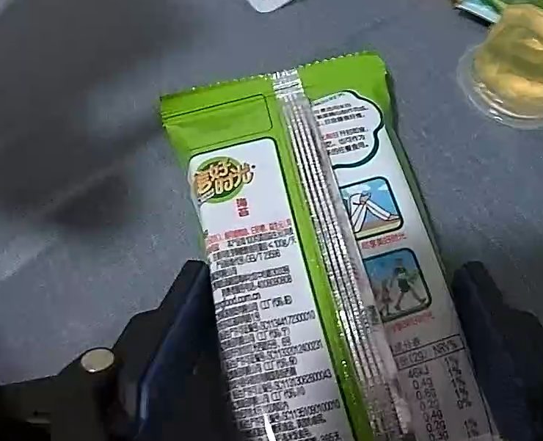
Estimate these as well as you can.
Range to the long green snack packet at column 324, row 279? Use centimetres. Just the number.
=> 11.3
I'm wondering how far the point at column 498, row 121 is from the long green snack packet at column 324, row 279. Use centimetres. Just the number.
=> 9.1
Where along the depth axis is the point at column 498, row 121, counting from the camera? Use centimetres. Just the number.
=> 14.6
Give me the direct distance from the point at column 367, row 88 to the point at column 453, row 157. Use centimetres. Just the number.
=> 3.8
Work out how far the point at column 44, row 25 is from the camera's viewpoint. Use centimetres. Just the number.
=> 20.0
